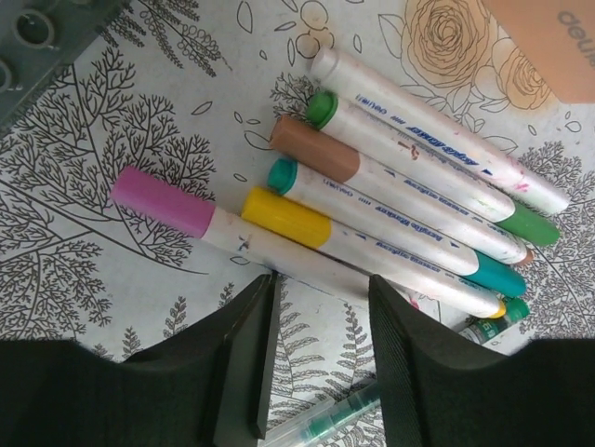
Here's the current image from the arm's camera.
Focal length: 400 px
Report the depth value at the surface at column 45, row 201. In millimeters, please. Maybe 130 mm.
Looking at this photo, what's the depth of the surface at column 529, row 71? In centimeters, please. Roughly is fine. The camera is 15 cm from the surface at column 529, row 71.
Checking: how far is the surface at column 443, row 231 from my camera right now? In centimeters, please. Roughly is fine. Depth: 15 cm.
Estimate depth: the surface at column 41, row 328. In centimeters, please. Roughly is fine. Estimated at 14 cm.
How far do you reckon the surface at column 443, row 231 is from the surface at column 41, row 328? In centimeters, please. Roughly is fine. It's about 15 cm.
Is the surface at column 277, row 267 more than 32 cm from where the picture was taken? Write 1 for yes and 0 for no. 0
